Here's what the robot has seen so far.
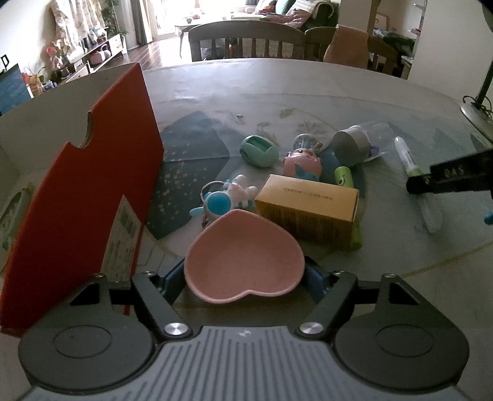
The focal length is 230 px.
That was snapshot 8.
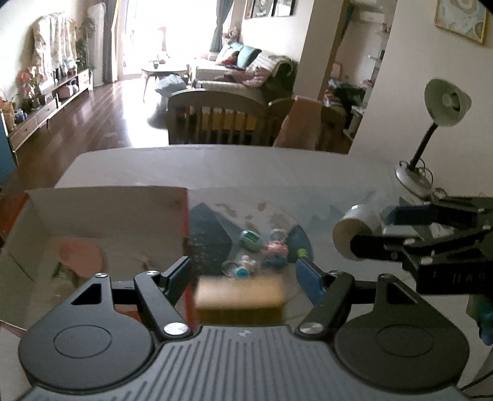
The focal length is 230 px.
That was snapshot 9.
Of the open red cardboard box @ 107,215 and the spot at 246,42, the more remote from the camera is the spot at 246,42.
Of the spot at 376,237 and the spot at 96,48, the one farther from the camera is the spot at 96,48.
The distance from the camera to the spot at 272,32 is 223 cm.
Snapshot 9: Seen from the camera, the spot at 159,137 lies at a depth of 215 cm.
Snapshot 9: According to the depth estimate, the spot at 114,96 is 296 cm from the camera.
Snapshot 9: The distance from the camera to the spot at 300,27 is 164 cm.
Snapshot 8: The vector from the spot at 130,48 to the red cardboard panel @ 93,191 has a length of 488 cm.
